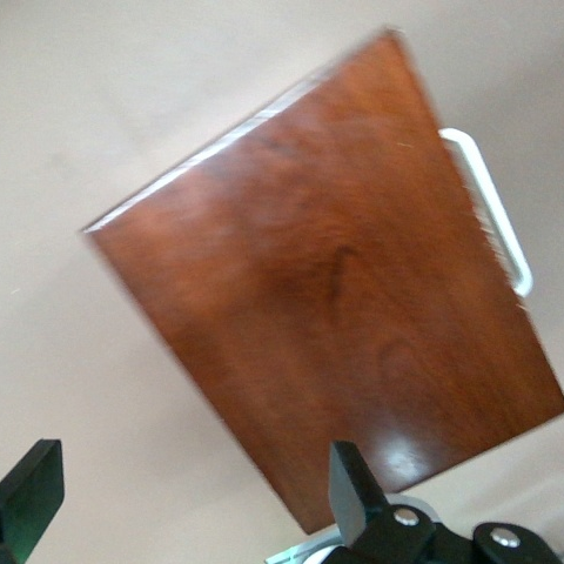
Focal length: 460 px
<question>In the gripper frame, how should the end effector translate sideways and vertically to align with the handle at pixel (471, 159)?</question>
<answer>21.4 cm to the right and 14.9 cm up</answer>
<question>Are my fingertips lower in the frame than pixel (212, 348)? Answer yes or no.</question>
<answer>Yes</answer>
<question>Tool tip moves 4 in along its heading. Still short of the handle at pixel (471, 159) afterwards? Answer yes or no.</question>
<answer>Yes</answer>
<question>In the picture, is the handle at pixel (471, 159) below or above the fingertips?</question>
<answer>Above</answer>
